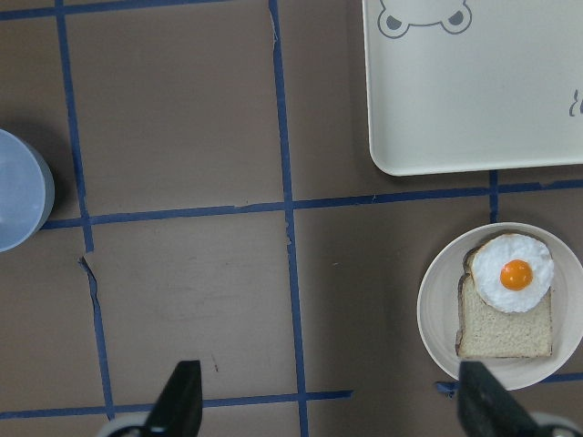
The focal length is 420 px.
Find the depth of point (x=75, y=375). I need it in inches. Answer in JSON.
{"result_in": 20.8}
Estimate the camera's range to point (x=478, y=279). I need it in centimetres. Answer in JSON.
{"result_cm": 48.4}
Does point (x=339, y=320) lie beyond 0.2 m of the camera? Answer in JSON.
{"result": true}
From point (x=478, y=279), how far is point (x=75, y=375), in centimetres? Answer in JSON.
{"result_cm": 50.6}
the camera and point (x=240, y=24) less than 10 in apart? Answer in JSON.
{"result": false}
